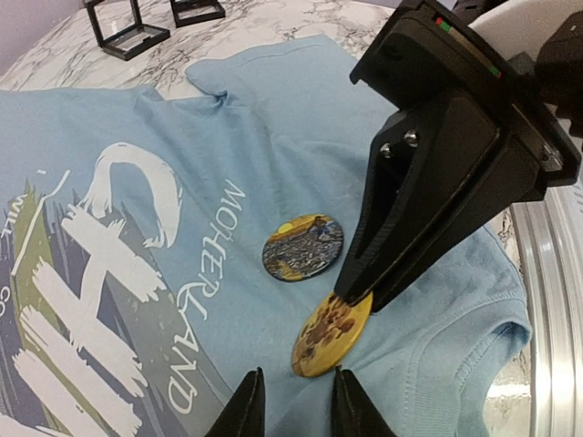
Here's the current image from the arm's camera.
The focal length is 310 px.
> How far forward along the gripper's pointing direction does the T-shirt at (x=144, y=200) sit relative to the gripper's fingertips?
approximately 4.4 inches
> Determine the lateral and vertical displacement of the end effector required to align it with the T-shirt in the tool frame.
4.0 inches left, then 1.0 inches up
